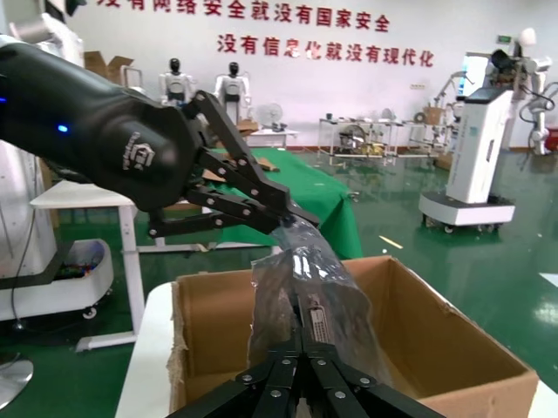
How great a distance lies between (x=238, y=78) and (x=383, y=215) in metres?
3.474

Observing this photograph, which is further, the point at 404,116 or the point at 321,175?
the point at 404,116

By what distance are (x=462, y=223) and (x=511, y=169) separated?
11.728 feet

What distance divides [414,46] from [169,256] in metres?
5.572

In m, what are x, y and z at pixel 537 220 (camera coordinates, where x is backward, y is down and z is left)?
(-3.326, 0.096, -2.528)

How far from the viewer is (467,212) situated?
277.9cm

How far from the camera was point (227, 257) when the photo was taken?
2.391m

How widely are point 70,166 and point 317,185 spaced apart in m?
1.292

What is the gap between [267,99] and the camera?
585.7cm

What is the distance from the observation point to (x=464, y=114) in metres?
2.802

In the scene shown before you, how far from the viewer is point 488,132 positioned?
2672 millimetres

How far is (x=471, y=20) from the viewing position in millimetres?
5740

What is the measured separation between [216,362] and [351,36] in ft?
20.473

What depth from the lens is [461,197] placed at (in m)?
2.886

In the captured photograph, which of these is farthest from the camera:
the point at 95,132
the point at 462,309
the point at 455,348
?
the point at 462,309

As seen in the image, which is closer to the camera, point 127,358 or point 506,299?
point 127,358

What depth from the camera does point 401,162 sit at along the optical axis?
5897 millimetres

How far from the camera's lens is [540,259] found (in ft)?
8.310

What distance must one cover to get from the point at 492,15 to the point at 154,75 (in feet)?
18.819

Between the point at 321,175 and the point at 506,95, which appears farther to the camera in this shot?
the point at 506,95

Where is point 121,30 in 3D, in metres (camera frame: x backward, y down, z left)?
(-5.118, -2.745, 2.410)

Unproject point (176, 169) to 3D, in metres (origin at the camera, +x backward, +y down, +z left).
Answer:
(-0.235, -0.029, 0.072)

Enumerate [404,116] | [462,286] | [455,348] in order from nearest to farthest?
[455,348] < [462,286] < [404,116]
